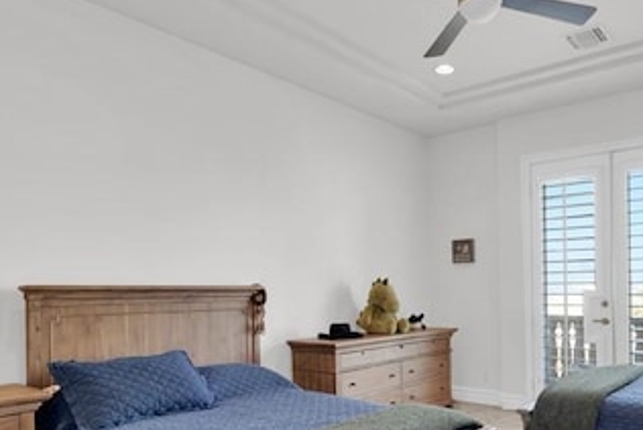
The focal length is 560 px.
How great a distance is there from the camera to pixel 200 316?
3.84 metres

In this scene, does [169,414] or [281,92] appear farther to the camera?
[281,92]

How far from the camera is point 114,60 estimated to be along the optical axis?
3755mm

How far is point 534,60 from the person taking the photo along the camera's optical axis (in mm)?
4218

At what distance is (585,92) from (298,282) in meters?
2.92

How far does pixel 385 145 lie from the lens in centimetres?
562

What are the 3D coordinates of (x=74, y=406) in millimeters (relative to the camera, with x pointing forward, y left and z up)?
(2766, 1165, -932)

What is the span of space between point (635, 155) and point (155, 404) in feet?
13.5

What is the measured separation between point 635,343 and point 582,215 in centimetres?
122

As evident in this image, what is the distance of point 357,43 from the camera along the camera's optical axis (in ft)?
13.4

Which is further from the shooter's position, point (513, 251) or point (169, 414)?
point (513, 251)

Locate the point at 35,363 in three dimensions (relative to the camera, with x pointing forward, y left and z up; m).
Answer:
(3.13, 1.49, -0.81)

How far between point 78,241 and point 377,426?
6.87ft

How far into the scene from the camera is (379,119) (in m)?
5.57

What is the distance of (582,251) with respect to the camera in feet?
15.4

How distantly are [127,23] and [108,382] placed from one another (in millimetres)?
2209

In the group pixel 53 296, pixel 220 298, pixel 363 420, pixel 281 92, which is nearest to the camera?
pixel 363 420

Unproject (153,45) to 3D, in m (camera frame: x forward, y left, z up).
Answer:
(3.94, 1.02, 1.04)

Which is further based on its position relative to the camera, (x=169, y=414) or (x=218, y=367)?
(x=218, y=367)

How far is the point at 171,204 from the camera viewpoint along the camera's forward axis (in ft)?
12.8

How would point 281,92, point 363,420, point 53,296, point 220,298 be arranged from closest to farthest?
point 363,420
point 53,296
point 220,298
point 281,92

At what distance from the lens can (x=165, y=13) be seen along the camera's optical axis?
3752 mm

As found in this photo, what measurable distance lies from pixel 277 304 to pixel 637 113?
11.1 feet
